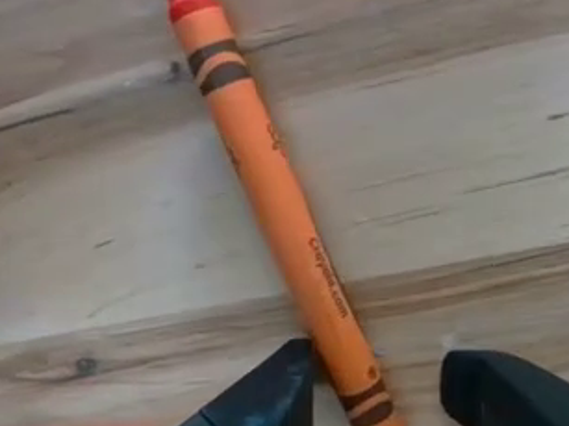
the camera and point (341, 382) less than 4.6cm apart? Yes or no? no
Is point (521, 36) less than 10cm out from the lens? Yes or no? yes
whats closer to the camera point (265, 423) or point (182, 354) point (265, 423)
How far is it from the orange crayon at (284, 223) over to point (341, 382)? Answer in cm. 2.8cm
What distance is there between point (245, 132) and point (88, 117)? Answer in cm. 3.1cm
